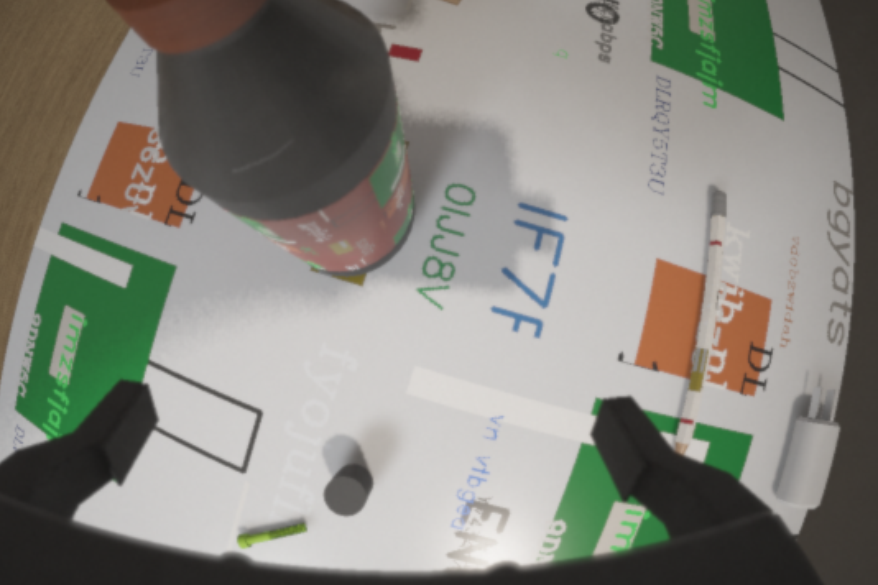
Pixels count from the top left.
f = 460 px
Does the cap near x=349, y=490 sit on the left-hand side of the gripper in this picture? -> Yes
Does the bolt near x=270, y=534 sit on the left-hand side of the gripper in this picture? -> Yes
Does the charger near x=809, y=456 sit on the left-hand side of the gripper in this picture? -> No
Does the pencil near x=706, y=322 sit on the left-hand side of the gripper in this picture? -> No
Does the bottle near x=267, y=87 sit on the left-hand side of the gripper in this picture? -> Yes
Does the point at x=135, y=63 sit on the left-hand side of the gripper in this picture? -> Yes
